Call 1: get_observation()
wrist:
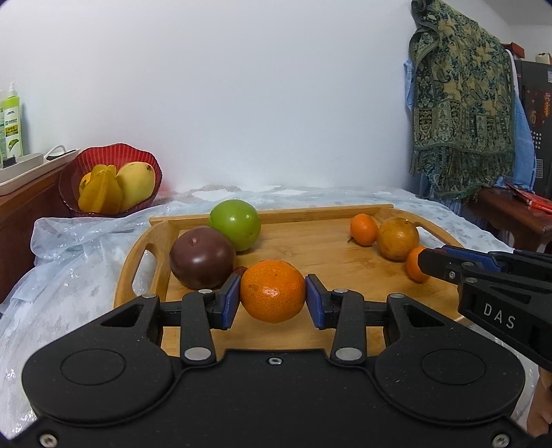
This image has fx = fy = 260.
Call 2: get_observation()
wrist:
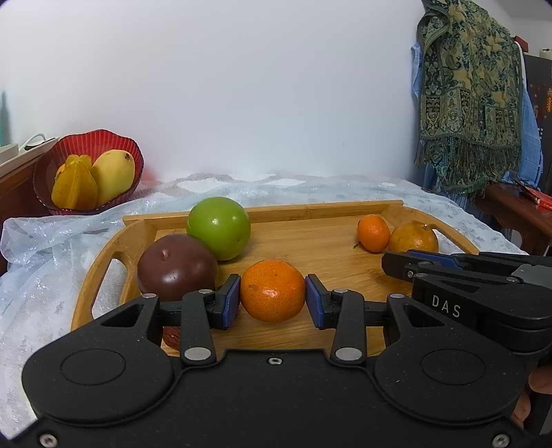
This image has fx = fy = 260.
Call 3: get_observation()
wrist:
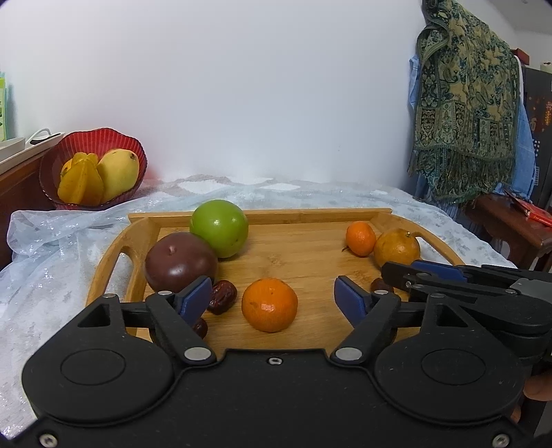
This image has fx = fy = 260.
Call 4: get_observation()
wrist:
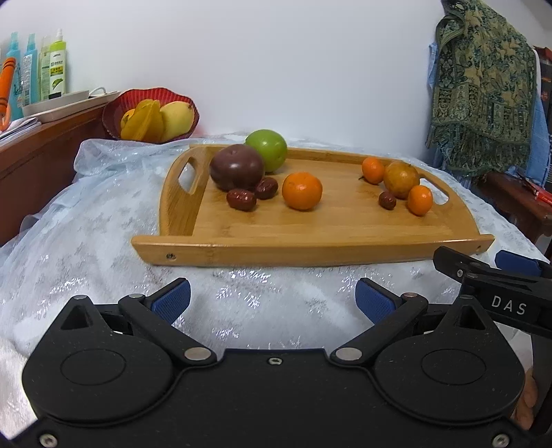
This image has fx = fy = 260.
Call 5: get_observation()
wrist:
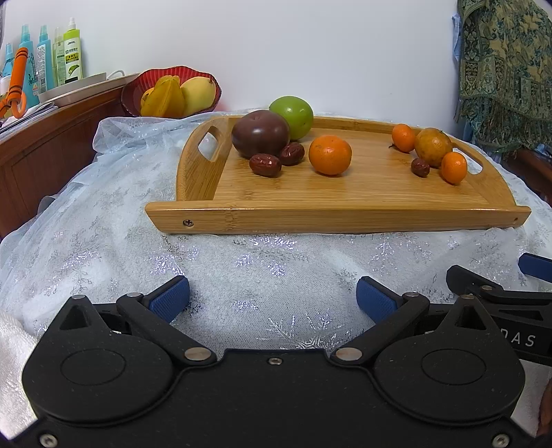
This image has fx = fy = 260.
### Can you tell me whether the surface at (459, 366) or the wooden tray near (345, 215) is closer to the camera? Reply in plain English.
the surface at (459, 366)

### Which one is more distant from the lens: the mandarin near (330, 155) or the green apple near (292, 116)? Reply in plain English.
Looks like the green apple.

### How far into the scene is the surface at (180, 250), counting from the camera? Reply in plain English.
Close to 7 inches.

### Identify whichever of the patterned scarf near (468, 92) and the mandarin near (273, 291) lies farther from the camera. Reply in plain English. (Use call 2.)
That would be the patterned scarf.

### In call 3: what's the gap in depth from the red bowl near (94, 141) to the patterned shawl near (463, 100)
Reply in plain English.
It's 3 inches farther away.

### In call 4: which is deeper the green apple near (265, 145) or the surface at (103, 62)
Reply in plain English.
That would be the surface at (103, 62).

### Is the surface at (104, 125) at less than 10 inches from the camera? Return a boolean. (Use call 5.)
false

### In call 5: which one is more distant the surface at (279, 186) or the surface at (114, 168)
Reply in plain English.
The surface at (114, 168) is more distant.

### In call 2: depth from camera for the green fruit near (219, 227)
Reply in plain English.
Roughly 8 inches from the viewpoint.

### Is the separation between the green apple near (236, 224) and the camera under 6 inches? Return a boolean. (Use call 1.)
false

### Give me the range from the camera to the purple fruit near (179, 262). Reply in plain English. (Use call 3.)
Approximately 8 inches.

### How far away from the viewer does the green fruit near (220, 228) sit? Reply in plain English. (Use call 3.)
I'd estimate 9 inches.

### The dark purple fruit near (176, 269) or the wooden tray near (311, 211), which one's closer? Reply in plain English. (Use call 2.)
The dark purple fruit, I think.

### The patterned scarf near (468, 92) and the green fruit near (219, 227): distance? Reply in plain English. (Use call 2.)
Roughly 28 inches in a straight line.

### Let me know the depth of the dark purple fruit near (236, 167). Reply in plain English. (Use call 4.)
I'd say 11 inches.

